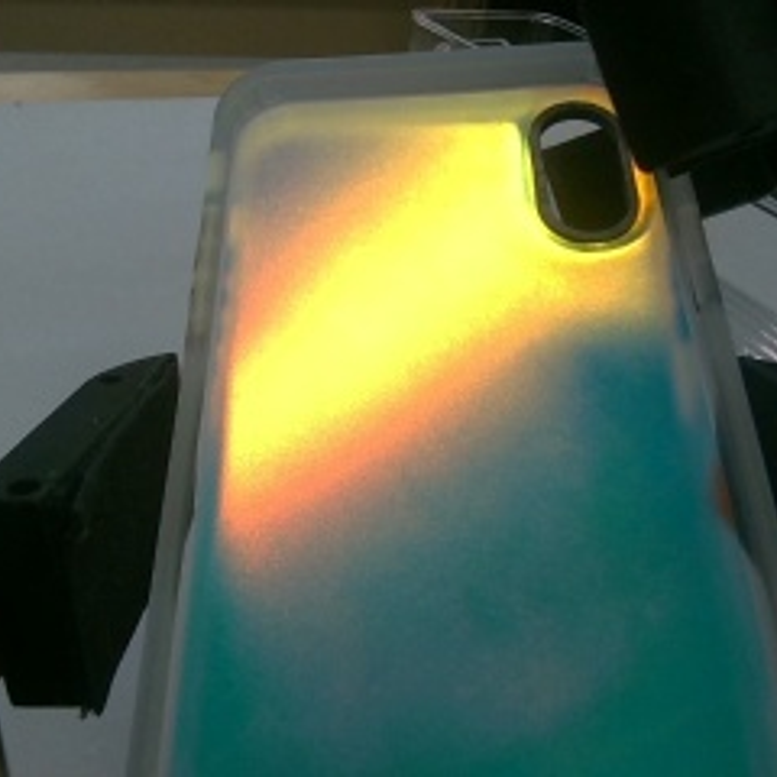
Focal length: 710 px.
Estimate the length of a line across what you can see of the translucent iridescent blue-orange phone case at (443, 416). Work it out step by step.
Real size ≈ 6.2 cm
Opposite edges: (186, 416), (713, 416)
Size in the image = 713 − 186 = 527 px
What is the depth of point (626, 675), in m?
0.07
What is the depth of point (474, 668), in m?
0.07
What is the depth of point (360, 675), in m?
0.07
